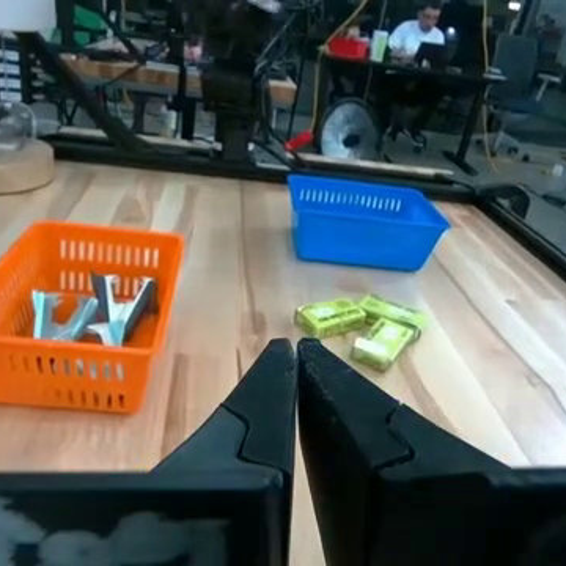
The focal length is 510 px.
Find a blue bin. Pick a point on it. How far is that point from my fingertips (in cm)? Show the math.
Where the fingertips would meet: at (308, 370), depth ≈ 10.9 cm
Blue bin: at (370, 225), depth ≈ 48.7 cm
Forward = object depth - fingertip depth = 48.7 - 10.9 = 37.8 cm
Right of the fingertips ≈ 9.6 cm
Down from the fingertips ≈ -7.4 cm
Distance = √(forward² + right² + down²) = √(37.8² + 9.6² + (-7.4)²) = 39.7 cm
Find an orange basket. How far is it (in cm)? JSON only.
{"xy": [87, 376], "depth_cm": 28.3}
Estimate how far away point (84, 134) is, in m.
0.743
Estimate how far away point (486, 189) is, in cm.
75.0
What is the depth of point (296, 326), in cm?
40.9
